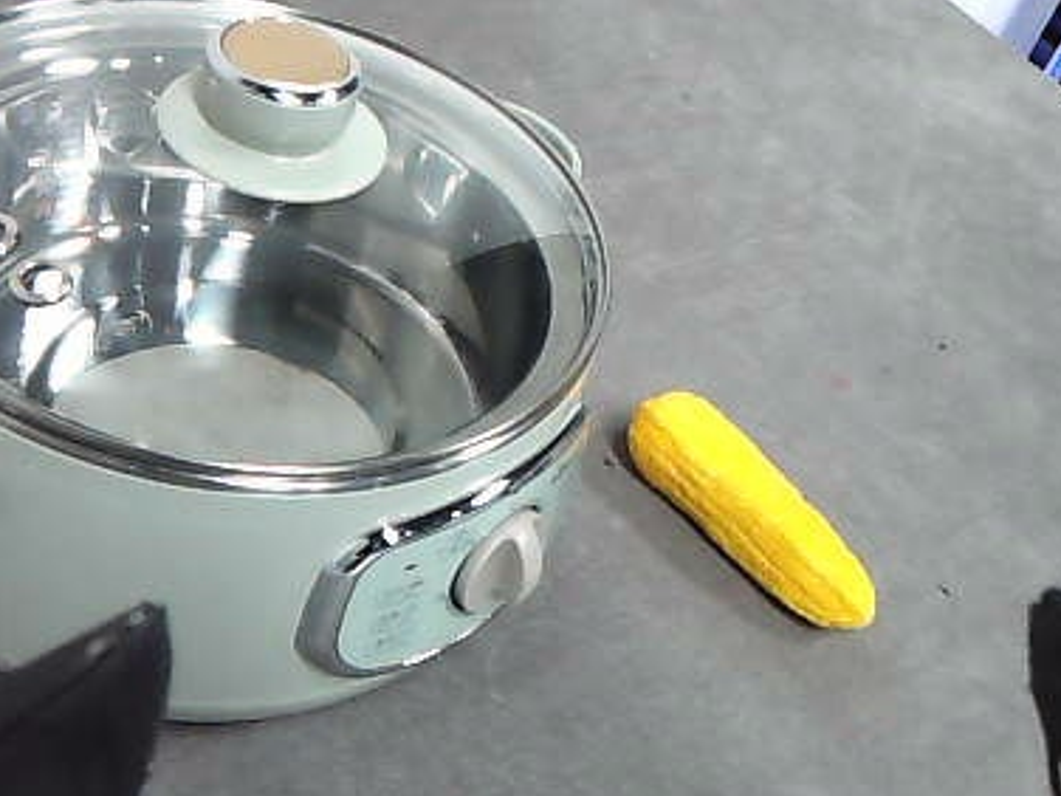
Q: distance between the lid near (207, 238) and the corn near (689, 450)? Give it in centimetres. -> 21.9 cm.
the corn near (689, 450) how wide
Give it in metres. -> 0.041 m.
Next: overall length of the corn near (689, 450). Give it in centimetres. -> 13.3 cm.
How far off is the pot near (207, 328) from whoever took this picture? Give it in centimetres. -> 52.9 cm.
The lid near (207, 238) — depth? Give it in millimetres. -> 503 mm.
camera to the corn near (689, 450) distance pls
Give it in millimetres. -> 560 mm.
